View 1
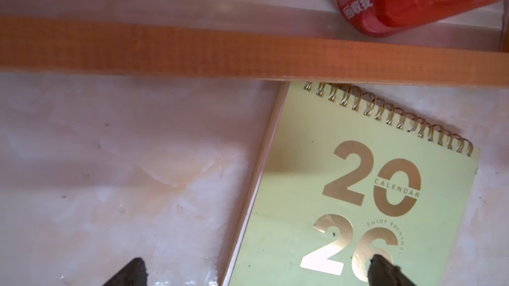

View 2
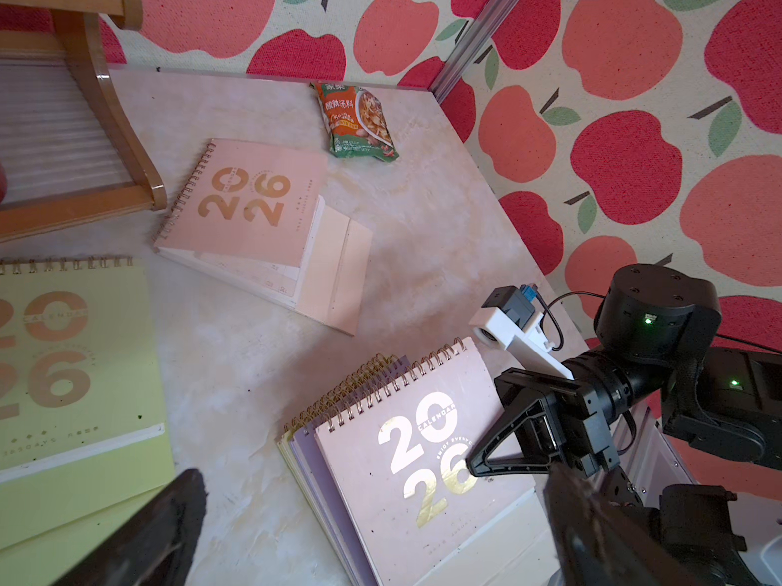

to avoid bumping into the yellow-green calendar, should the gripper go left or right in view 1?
left

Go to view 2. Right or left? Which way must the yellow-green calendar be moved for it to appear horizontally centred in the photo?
right

